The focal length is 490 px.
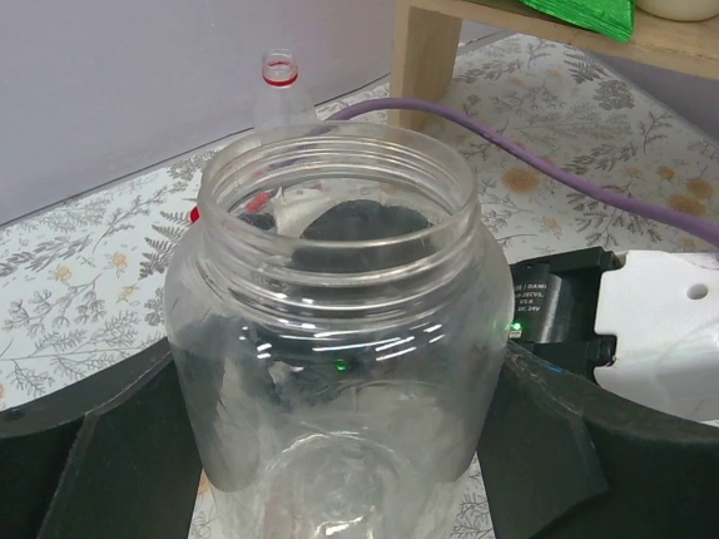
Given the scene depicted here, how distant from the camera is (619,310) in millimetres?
202

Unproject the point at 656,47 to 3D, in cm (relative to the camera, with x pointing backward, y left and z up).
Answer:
(-35.6, -21.5, 16.0)

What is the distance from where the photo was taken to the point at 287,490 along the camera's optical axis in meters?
0.097

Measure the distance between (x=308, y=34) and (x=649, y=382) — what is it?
1.800 feet

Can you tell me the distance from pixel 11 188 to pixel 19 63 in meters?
0.148

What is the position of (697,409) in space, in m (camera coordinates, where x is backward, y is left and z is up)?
(-0.196, -0.133, -0.055)

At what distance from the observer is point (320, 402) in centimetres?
8.3

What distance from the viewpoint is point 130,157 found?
1.914 ft

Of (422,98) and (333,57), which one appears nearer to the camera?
(422,98)

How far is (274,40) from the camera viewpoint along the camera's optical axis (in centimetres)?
57.5

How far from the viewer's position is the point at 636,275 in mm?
205

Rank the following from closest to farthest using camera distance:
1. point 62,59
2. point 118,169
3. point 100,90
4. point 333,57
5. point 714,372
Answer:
point 714,372 → point 62,59 → point 100,90 → point 118,169 → point 333,57

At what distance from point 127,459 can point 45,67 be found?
0.521m

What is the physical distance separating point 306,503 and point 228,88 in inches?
22.69

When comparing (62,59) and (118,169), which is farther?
(118,169)

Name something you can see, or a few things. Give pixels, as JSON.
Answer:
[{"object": "squat clear bottle", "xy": [337, 329]}]

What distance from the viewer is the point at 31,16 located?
433 mm

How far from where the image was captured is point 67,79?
1.589 feet
